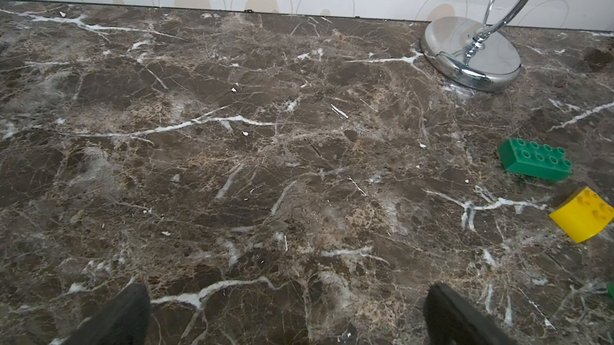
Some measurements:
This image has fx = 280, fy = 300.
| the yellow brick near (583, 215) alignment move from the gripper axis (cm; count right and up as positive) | [29.9, -9.8] |
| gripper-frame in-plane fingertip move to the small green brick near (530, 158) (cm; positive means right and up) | [27.5, -6.7] |
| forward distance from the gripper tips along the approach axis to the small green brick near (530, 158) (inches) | 8.2 |
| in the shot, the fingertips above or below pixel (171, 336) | above |
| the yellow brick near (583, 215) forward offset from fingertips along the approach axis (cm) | 15.4 |
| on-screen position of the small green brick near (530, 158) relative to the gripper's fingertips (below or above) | above |
